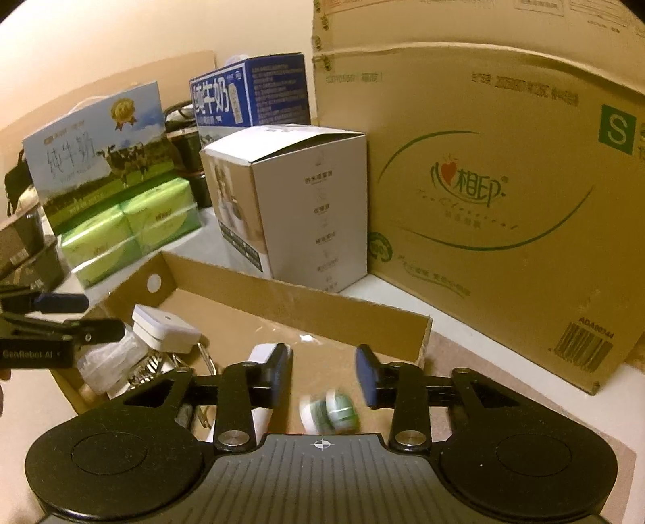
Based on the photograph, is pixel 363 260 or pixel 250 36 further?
pixel 250 36

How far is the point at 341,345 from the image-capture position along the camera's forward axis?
300mm

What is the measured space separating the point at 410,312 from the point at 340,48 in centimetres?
27.5

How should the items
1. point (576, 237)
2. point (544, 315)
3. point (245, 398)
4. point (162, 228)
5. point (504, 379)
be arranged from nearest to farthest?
point (245, 398) → point (576, 237) → point (544, 315) → point (504, 379) → point (162, 228)

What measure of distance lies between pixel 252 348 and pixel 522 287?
10.76 inches

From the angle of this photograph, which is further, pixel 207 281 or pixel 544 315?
pixel 207 281

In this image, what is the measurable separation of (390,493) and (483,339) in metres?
0.296

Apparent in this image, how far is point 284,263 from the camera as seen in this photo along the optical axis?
0.293 metres

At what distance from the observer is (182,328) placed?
280 millimetres

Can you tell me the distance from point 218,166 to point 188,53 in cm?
168.3

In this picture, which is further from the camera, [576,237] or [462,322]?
[462,322]

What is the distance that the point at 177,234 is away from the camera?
511 millimetres

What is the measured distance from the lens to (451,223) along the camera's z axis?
0.866 feet

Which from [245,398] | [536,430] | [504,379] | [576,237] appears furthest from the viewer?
[504,379]

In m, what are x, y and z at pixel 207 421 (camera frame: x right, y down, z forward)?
(-0.092, 0.115, 0.211)

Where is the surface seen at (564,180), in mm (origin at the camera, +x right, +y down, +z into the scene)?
(178, -72, 160)

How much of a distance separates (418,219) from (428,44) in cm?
17.4

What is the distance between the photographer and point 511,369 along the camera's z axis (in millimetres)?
252

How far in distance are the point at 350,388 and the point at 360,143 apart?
0.785 feet

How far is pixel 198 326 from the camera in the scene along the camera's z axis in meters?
0.336

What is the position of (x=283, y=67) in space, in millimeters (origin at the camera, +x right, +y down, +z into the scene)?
(-50, -271, 316)

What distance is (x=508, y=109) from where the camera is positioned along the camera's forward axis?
167 mm

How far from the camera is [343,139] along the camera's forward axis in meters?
0.270
